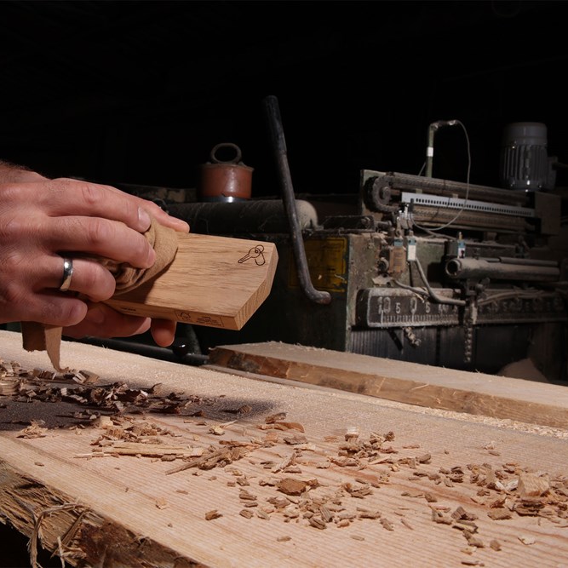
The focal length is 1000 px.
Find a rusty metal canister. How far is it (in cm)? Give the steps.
Location: (225, 175)
Edges: (222, 200), (229, 142)
Size in pixels = √((229 - 222)² + (200 - 142)²) = 58 px
True size ≈ 15.2 cm
Distance from the camera = focal length × true size / size in pixels = 1000 × 15.2 / 58 = 262.1 cm
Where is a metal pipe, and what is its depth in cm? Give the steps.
Location: (290, 203)
Edges: (268, 97), (314, 301)
Size in pixels = √((314 - 268)² + (301 - 97)²) = 209 px
True size ≈ 45.8 cm
Distance from the camera = focal length × true size / size in pixels = 1000 × 45.8 / 209 = 219.1 cm
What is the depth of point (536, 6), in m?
2.997
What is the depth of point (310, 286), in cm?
218.9
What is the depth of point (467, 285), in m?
2.368
